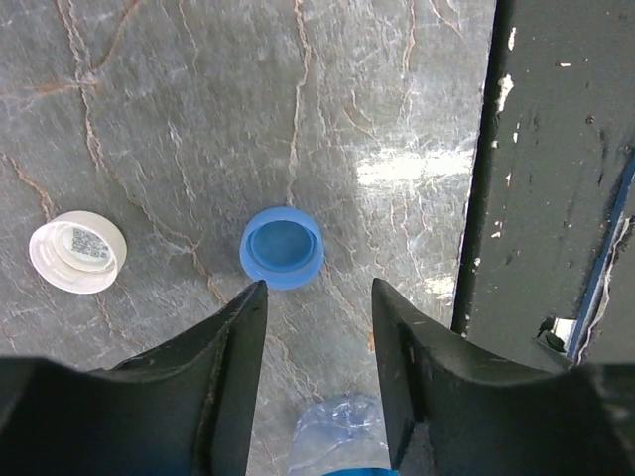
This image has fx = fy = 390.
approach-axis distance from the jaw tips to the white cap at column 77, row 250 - 14 millimetres
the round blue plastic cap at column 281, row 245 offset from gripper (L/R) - 16 millimetres left
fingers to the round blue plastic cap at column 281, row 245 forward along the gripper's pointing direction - 20 millimetres
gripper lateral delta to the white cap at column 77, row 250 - 96 millimetres left
